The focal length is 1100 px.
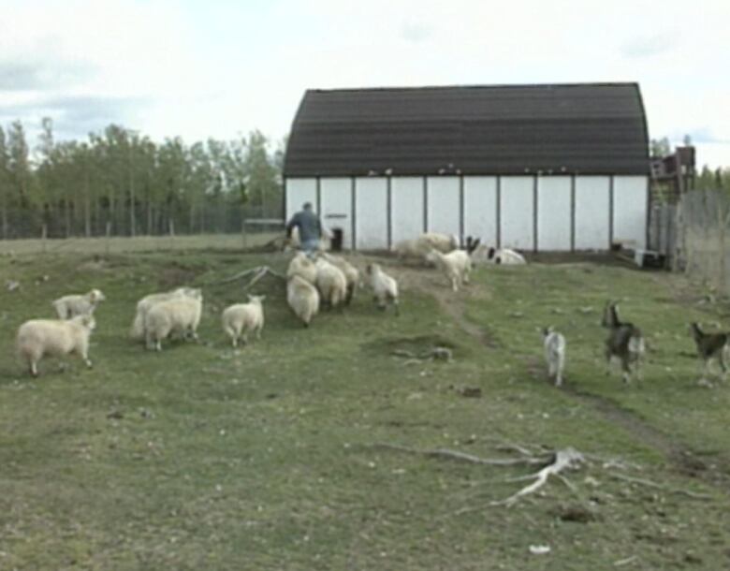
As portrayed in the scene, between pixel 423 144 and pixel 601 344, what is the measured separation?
26.9 meters

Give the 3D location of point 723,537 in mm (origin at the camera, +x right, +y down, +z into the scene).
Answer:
(2694, 1893, 8273)

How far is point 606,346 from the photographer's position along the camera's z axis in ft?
52.2

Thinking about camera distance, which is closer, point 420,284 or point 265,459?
point 265,459

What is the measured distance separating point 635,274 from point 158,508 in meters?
23.2

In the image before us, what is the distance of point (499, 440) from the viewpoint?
38.4ft

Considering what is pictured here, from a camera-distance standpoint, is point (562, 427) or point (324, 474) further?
point (562, 427)

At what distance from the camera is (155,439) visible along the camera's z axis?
11.9 metres

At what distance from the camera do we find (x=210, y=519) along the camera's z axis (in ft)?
29.0

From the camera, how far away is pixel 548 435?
39.1 feet

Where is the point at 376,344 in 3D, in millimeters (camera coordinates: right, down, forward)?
(206, 1045, 19375)

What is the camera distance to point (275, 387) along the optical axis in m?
15.4

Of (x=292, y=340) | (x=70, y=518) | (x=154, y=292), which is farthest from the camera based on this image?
(x=154, y=292)

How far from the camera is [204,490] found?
9.73 metres

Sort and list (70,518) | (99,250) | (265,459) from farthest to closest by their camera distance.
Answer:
1. (99,250)
2. (265,459)
3. (70,518)

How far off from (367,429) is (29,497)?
13.5 feet

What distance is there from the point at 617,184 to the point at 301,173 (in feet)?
40.7

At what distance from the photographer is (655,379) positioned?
51.4 feet

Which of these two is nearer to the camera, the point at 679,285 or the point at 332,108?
the point at 679,285

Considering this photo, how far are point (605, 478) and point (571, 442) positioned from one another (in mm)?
1613

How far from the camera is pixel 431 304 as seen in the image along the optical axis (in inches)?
947

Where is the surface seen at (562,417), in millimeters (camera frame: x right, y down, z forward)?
(2332, 1556, 13047)

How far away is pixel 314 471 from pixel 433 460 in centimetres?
125
